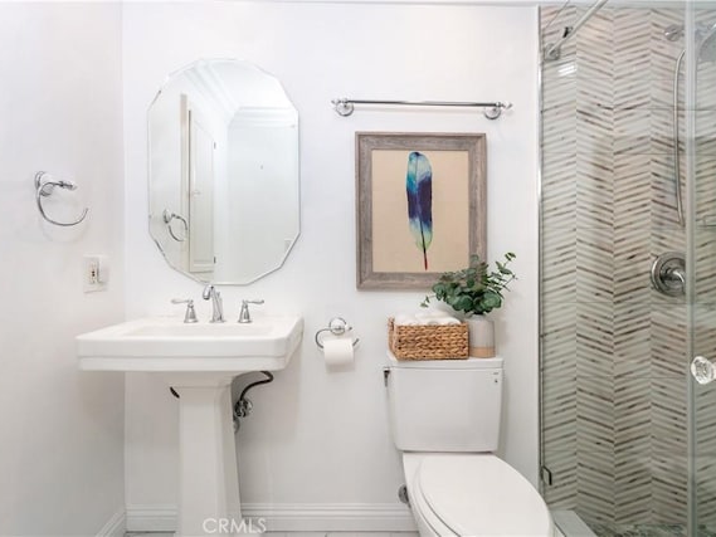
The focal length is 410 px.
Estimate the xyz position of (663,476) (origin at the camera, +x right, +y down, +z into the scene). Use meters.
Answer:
(0.85, 0.58, 1.17)

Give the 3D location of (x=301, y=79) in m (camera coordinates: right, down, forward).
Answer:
(-0.22, -0.72, 1.57)

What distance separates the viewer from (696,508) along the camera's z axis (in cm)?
93

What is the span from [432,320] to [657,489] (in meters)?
0.79

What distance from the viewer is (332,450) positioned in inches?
61.9

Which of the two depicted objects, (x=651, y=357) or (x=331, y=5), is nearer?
(x=651, y=357)

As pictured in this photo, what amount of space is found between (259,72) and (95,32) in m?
0.56

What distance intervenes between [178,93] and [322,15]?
625 millimetres

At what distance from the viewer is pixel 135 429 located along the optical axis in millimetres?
1553

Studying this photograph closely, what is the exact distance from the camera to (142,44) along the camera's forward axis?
154 cm

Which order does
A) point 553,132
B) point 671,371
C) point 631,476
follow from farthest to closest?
1. point 553,132
2. point 631,476
3. point 671,371

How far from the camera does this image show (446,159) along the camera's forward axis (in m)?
1.57

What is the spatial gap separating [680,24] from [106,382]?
1981 millimetres

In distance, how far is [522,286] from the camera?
63.1 inches

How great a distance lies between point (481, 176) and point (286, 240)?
0.77m

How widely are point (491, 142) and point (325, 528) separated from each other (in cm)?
160

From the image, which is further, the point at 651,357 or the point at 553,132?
the point at 553,132

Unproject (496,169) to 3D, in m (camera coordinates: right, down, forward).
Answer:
(0.53, -0.38, 1.60)

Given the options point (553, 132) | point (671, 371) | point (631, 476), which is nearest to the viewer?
point (671, 371)

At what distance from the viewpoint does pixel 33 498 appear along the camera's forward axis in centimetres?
109

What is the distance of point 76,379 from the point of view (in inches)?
50.6

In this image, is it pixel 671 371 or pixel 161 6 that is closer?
pixel 671 371

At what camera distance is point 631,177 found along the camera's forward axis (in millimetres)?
1277
